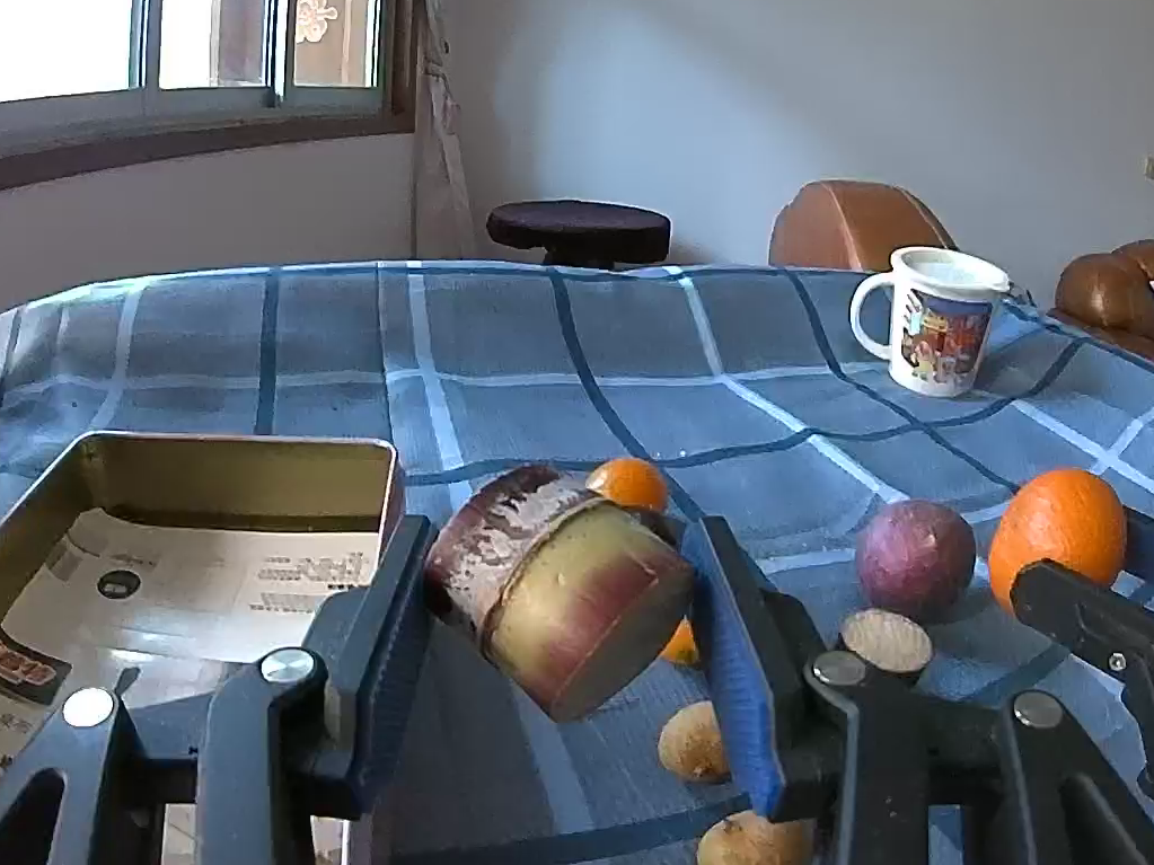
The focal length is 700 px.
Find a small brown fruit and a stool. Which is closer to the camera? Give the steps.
Small brown fruit: pixel (690, 744), depth ≈ 17.1 cm
Stool: pixel (583, 236), depth ≈ 218.8 cm
Compare the depths: 17.1 < 218.8
Closer: small brown fruit
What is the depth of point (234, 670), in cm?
20.0
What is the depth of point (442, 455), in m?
0.354
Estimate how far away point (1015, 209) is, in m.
2.231
